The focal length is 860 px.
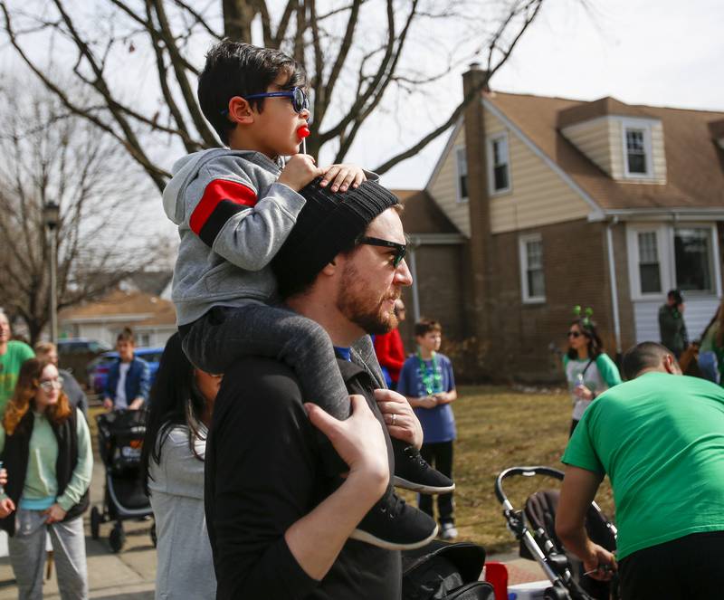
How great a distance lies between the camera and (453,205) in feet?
86.3

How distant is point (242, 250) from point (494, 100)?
77.6 ft

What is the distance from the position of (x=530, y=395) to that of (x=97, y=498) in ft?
34.9

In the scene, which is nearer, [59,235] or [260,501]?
[260,501]

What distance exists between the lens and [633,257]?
21.7 metres

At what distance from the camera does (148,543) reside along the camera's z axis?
8.86 metres

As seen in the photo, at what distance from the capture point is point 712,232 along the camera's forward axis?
896 inches

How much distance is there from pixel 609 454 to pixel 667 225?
64.9ft

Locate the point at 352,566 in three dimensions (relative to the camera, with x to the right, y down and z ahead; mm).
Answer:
(-21, 587, 1880)

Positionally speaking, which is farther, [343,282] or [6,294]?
[6,294]

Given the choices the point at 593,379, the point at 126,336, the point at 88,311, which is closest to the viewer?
the point at 593,379

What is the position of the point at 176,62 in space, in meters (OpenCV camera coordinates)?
(-1.90, -2.42, 8.73)

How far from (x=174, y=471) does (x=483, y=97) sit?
2257 centimetres

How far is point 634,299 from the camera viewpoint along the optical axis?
2158 centimetres

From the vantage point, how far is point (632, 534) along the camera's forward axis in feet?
11.5

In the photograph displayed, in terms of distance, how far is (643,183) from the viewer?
22.8 metres

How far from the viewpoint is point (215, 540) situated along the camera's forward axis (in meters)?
1.95

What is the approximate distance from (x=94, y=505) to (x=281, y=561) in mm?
8210

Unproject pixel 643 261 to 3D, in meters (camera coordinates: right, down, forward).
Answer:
(7.28, -0.98, 22.16)

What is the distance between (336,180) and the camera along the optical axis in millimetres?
2186

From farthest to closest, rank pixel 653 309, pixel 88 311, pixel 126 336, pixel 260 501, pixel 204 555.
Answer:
pixel 88 311
pixel 653 309
pixel 126 336
pixel 204 555
pixel 260 501

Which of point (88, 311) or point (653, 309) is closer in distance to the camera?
point (653, 309)

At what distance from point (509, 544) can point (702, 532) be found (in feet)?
14.3
